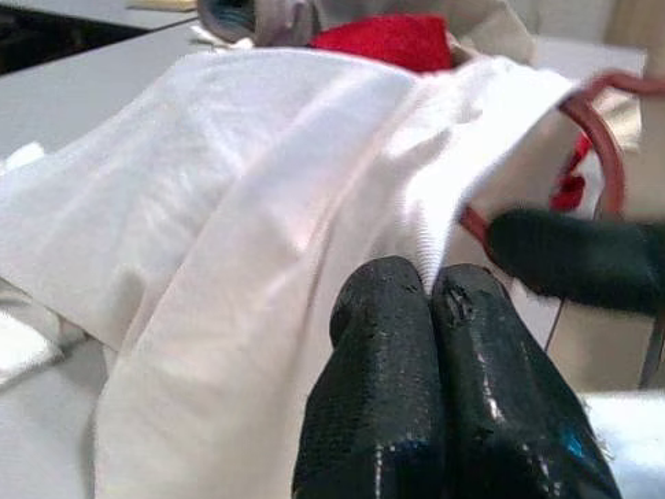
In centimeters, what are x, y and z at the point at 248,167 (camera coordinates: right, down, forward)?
(-3.5, -3.4, 24.0)

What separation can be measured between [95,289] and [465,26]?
56.3 cm

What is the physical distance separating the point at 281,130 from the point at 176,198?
0.208ft

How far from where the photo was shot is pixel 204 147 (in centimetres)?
26.8

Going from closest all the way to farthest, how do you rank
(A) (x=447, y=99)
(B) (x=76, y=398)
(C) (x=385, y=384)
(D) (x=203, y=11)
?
(C) (x=385, y=384) → (A) (x=447, y=99) → (B) (x=76, y=398) → (D) (x=203, y=11)

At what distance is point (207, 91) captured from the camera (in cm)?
28.4

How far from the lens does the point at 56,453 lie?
0.262 meters

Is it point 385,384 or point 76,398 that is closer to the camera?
point 385,384

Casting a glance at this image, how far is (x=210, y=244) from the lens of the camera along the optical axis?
22.7 centimetres

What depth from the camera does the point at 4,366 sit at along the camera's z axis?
308mm

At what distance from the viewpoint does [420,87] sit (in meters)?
0.218

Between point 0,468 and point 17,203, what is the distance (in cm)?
15.3

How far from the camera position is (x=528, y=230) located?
0.565 ft

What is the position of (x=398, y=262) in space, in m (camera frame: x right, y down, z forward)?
(0.011, 0.002, 0.090)

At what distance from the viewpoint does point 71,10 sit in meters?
0.998

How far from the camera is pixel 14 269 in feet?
1.070

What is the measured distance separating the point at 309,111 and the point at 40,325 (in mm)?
203

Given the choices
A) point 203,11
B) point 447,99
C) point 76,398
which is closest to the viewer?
point 447,99

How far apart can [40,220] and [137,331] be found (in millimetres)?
107

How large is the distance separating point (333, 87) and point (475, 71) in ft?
0.198

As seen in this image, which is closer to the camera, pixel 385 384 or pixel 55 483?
pixel 385 384

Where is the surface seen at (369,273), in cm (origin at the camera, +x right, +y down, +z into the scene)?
(0.6, 0.4, 8.8)

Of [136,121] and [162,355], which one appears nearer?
[162,355]
